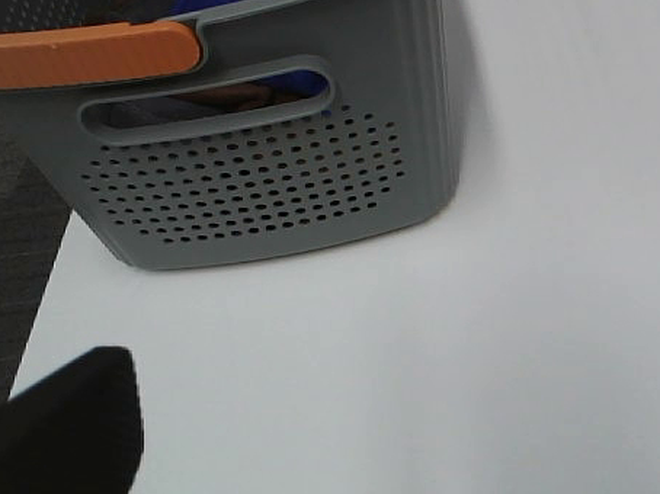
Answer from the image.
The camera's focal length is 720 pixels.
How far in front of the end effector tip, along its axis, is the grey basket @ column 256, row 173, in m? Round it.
0.27

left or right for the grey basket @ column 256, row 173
left

